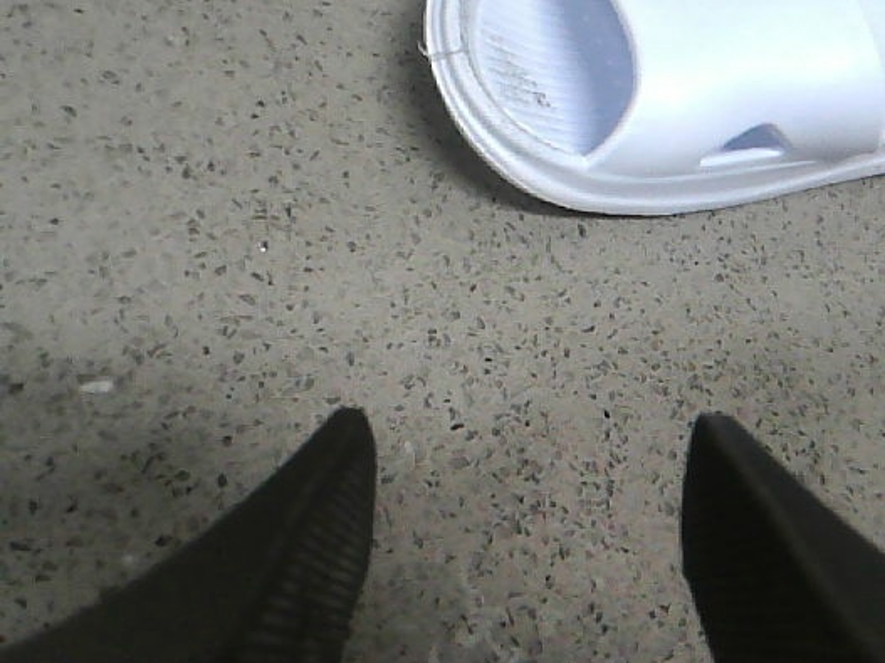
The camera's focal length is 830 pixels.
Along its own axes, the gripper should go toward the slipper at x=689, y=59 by 1.6 inches to the right and 1.5 inches up.
